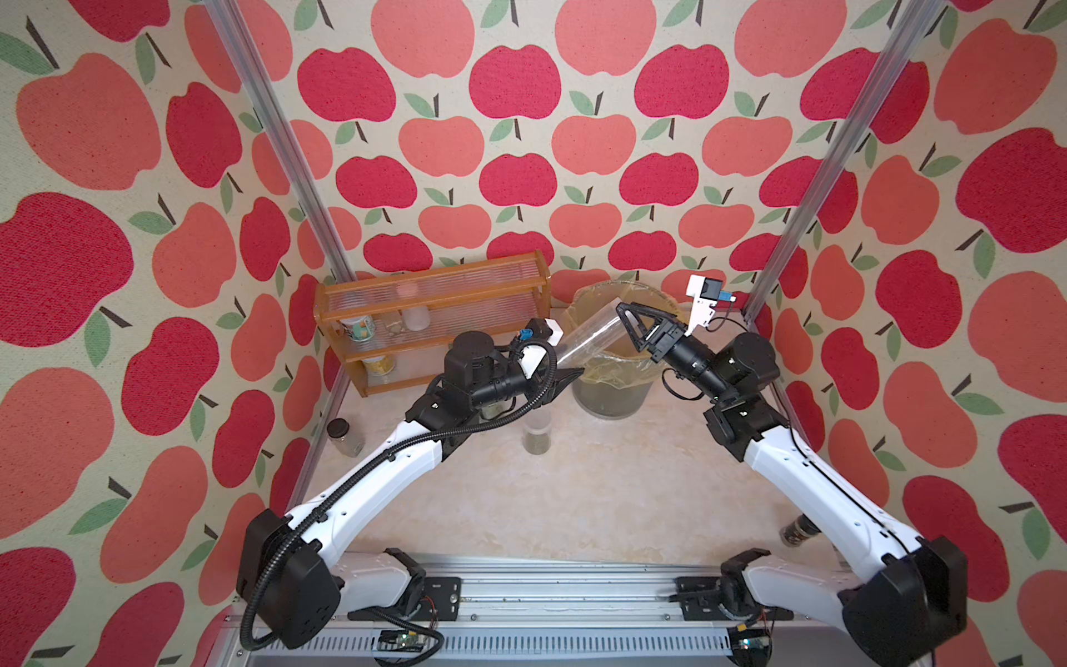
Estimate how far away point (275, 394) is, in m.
0.86
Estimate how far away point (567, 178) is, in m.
0.97
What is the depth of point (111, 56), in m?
0.52
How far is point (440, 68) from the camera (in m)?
0.80
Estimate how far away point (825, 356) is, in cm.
95.4
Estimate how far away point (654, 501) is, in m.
0.87
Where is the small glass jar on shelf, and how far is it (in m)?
(396, 331), 0.965 m
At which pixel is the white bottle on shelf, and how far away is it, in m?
(417, 318), 0.969 m
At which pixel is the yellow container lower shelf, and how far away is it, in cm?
(378, 366), 103.8 cm
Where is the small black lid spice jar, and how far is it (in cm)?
(352, 444), 91.0 cm
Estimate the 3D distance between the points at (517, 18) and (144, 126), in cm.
62.3
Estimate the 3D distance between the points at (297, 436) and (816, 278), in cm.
129.7
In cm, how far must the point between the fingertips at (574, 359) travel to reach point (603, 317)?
9.1
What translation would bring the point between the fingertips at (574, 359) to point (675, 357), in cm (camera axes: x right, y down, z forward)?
14.4, -0.6, -8.1
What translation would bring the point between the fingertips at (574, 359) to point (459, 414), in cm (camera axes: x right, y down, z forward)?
-17.1, 7.2, -13.6
